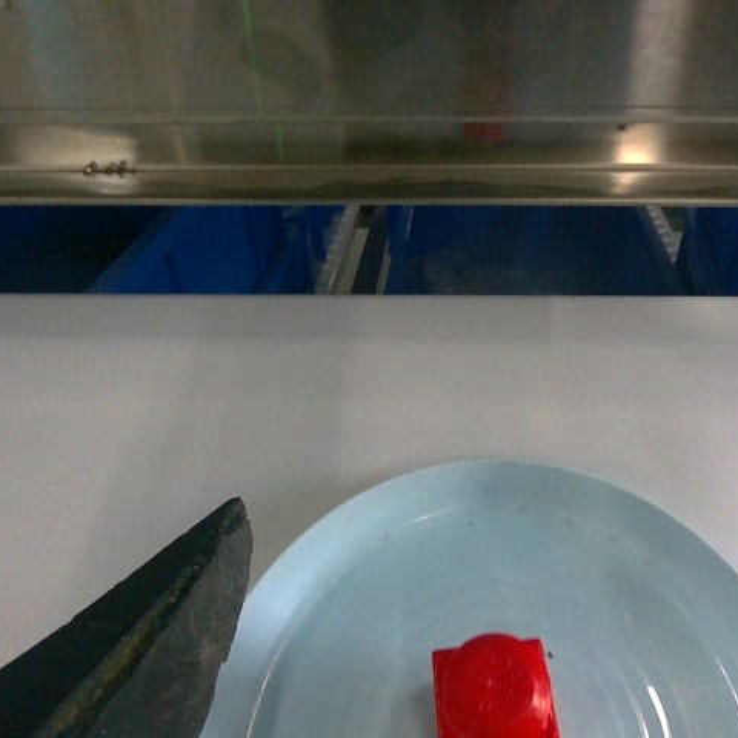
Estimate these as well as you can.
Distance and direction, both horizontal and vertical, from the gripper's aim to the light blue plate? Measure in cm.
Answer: Move the gripper 0.8 centimeters to the left and 9.5 centimeters down.
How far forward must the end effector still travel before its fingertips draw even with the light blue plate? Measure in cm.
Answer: 8.5 centimeters along the approach axis.
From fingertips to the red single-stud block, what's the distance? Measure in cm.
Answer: 6.5 centimeters in a straight line.
